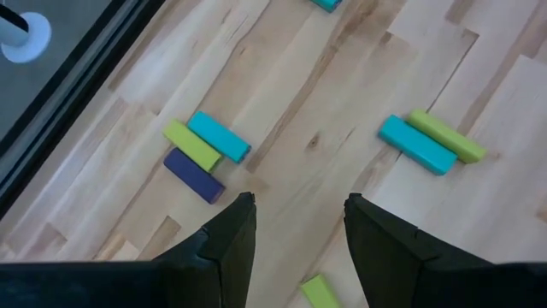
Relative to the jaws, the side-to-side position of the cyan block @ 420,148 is five inches right.
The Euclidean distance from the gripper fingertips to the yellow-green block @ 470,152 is nine inches.
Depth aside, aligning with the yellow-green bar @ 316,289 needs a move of one inch right and six inches down.
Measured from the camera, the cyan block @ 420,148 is eleven inches away.
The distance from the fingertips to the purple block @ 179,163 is nine inches.
